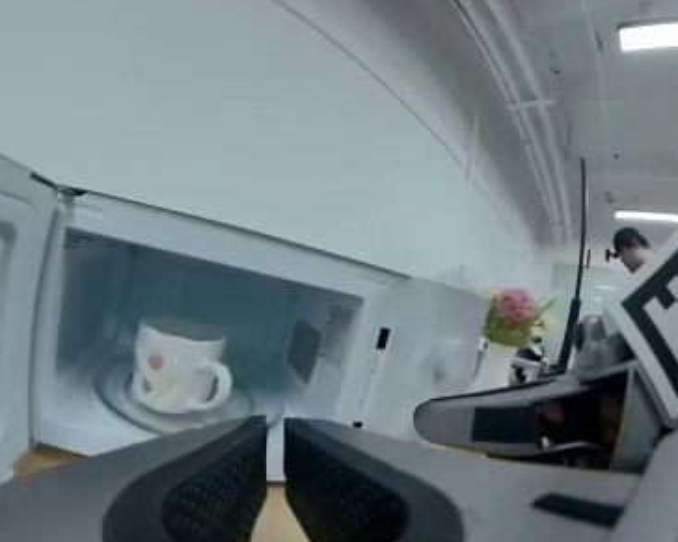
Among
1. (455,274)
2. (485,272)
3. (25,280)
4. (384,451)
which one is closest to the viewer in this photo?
(384,451)

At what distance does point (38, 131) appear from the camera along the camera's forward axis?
45.9cm

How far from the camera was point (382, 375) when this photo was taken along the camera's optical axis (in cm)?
28.7

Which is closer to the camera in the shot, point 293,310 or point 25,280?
point 25,280

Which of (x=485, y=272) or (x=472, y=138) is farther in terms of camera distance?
(x=485, y=272)

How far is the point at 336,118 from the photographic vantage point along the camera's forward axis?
122.9cm

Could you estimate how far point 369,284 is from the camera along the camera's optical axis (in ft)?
0.92

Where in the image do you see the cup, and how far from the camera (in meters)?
(174, 365), 0.238 meters

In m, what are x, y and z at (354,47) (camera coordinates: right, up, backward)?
(0.132, 1.181, -1.290)

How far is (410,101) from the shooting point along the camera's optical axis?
1649mm

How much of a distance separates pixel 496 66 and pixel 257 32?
70.81 inches

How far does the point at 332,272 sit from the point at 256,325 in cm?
28.1

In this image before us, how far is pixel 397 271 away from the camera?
0.29m

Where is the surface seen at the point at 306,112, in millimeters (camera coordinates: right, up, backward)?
(-118, 679, -1111)

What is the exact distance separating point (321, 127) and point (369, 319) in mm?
1126

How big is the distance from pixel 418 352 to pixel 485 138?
2.96 meters

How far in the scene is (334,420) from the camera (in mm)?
271

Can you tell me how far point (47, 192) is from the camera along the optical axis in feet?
0.44
